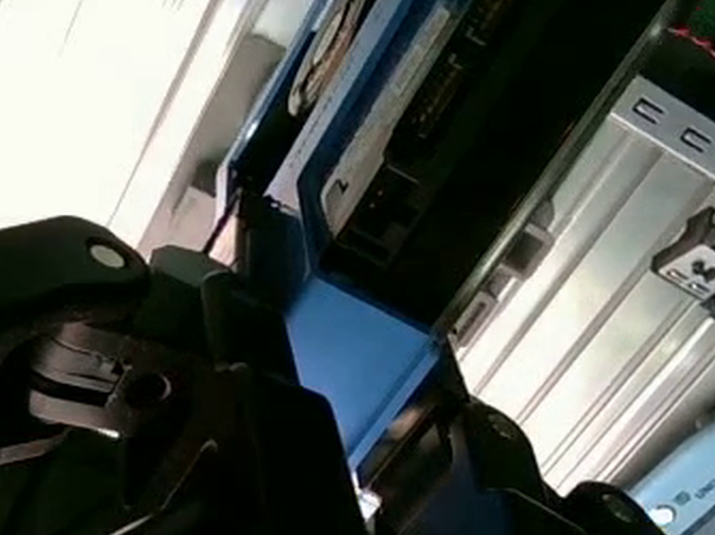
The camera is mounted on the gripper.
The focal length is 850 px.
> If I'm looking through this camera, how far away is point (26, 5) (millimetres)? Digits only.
446
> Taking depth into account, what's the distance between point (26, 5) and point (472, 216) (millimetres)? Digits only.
395
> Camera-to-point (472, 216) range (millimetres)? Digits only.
128
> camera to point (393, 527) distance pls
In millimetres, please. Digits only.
123
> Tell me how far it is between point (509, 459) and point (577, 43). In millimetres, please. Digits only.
58
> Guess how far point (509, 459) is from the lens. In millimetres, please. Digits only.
119
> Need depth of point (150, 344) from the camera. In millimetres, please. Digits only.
104
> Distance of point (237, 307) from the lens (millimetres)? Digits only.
112
